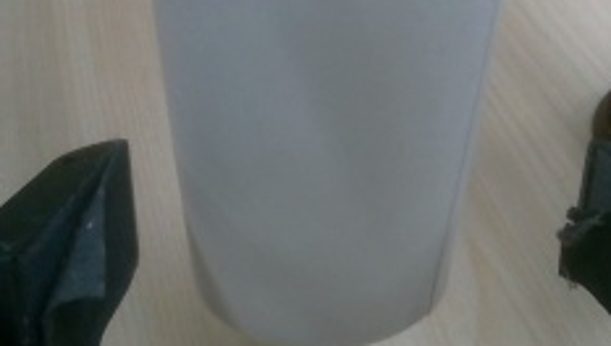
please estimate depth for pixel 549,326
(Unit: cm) Looks like 19.0 centimetres.
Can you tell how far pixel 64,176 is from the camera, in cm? 8.2 centimetres, roughly.
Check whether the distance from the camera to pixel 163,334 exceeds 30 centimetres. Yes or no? No.
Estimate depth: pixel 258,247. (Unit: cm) It's about 9.5 centimetres away.
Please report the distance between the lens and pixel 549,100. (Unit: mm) Approximately 252 millimetres.
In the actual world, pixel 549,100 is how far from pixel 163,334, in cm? Looks like 18.9 centimetres.
